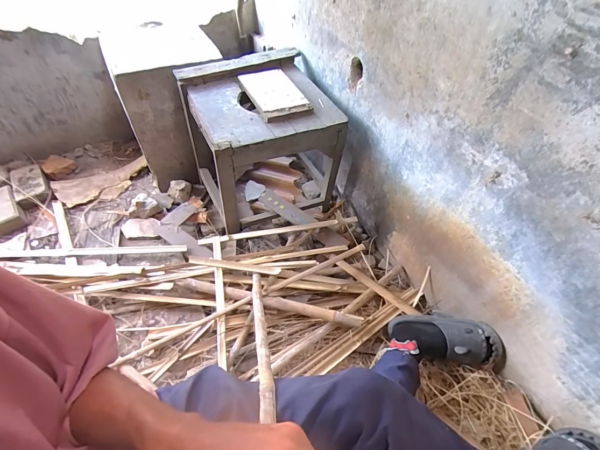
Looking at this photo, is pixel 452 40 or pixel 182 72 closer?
pixel 452 40

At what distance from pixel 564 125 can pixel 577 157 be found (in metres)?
0.060

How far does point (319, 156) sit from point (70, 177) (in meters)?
1.042

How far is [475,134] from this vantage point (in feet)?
2.301

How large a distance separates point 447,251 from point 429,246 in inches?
2.50

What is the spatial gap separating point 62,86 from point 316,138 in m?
1.048

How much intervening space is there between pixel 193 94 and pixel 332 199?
0.630m

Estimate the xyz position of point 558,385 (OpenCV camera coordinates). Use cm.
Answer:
(59.3, 36.7, 73.4)

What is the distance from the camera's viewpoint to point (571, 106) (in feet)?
1.743

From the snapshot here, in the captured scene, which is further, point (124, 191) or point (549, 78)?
point (124, 191)

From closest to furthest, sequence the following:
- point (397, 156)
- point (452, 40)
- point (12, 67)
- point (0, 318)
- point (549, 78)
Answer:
point (0, 318)
point (549, 78)
point (452, 40)
point (397, 156)
point (12, 67)

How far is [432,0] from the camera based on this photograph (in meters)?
0.691

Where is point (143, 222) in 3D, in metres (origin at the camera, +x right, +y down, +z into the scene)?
(-0.575, -0.009, 1.179)

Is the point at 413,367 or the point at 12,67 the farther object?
the point at 12,67

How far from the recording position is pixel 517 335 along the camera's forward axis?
789 millimetres

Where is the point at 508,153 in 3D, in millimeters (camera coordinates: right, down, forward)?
(426, -146, 653)

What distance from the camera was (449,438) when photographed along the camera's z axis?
0.604 metres

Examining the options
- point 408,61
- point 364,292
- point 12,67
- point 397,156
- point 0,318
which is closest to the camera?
point 0,318

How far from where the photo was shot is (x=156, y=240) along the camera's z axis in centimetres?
114.0

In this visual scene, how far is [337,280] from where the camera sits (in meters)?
1.079

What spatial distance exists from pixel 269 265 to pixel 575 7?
0.896 metres

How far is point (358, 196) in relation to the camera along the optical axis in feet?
3.984

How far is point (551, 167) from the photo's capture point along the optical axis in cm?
59.1
